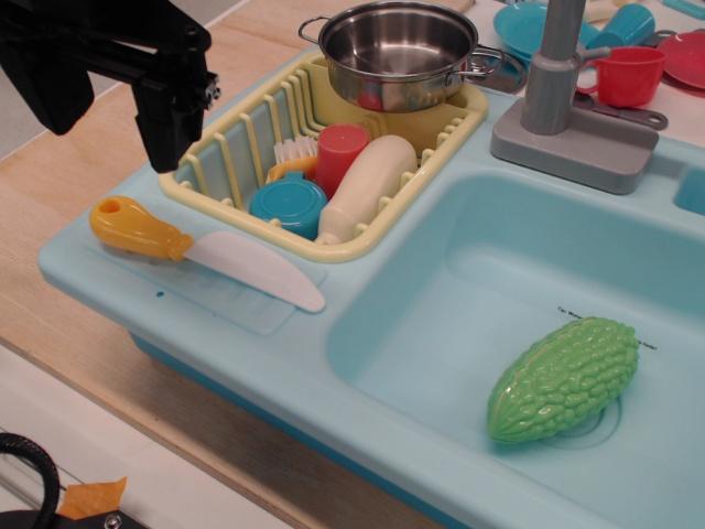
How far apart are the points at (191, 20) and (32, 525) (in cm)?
20.5
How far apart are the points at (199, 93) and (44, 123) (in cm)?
8.6
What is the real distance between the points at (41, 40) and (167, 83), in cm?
6.0
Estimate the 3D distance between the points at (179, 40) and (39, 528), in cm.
19.6
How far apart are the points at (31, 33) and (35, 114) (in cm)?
3.7
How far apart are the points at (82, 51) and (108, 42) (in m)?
0.011
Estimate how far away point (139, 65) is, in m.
0.253
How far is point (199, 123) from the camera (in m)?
0.286
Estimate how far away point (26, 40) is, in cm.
25.8
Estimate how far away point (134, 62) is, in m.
0.254
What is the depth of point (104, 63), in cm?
25.6
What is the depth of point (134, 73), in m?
0.254
